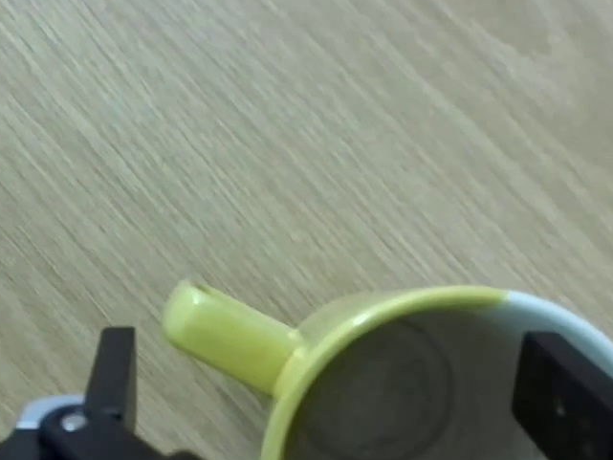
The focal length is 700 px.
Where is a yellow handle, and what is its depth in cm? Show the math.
Location: (233, 334)
Edges: (166, 303), (284, 364)
Span in the image = √((284 − 166)² + (364 − 303)²) = 133 px
Physical span ≈ 3.3 cm
Depth = focal length × physical span / span in the image = 700 × 3.3 / 133 = 17.4 cm
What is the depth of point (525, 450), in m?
0.22
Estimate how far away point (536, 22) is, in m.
0.26
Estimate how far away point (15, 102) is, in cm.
25.6
